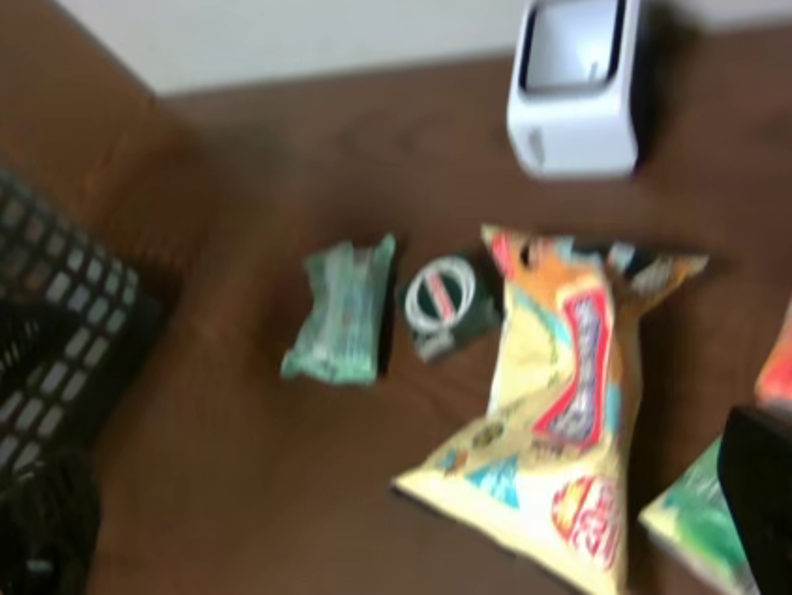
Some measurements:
**Seen in this image, does the teal packet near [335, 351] lie left or right of the gripper?**
left

**Tell me: right or left, which direction moves the gripper away from the green pack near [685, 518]?**
left

**Which way does the teal packet need to move relative to the camera to reach the snack bag near [522, 475], farther or closer?**
closer

**Imagine someone sliding the teal packet over to the snack bag near [522, 475]. Right or left, in the image?**
right

**Relative to where the teal packet is, is the green pack farther from the lens or closer to it?**
closer

**When the teal packet is moved to the snack bag near [522, 475], is the motion up or down in the image?**
down

**Direction in the image for moving the green pack to the teal packet? Answer up or down.**
up

